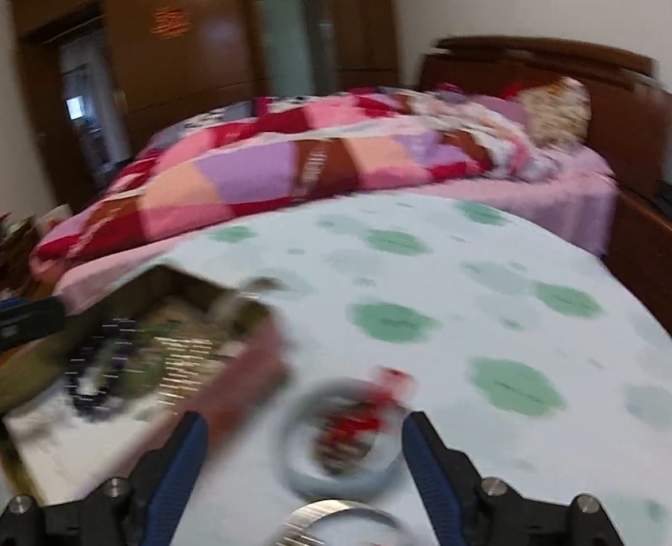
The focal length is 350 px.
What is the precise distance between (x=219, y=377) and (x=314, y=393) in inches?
2.26

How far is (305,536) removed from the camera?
136 mm

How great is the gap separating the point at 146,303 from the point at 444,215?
339 mm

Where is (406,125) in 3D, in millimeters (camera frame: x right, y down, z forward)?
(246, -510, 1114)

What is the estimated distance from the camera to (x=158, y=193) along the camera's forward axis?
798 millimetres

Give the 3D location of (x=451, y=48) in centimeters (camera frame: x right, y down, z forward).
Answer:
(86.9, -167.5, 209.8)

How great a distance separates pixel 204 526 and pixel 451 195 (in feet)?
3.09

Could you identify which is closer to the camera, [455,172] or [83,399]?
[83,399]

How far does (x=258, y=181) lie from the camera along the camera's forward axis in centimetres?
83.1

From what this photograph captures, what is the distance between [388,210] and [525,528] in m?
0.40

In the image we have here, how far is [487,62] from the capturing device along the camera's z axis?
1762 mm

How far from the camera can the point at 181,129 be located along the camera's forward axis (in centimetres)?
162.2

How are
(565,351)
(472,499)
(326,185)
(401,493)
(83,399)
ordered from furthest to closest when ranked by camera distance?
(326,185) → (565,351) → (83,399) → (401,493) → (472,499)

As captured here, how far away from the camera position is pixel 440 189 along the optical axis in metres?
0.94

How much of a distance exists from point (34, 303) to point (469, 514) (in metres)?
0.19

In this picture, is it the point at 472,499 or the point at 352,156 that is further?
the point at 352,156

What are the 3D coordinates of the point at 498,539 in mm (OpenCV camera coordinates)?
(36, 53, 52)

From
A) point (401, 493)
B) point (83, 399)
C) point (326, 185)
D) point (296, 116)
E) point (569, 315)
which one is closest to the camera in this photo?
point (401, 493)

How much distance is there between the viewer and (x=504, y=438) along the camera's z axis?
0.17m

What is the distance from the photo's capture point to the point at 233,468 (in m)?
0.17

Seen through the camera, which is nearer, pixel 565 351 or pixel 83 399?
pixel 83 399

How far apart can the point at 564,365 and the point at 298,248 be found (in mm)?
278

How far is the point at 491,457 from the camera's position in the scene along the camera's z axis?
0.17 meters
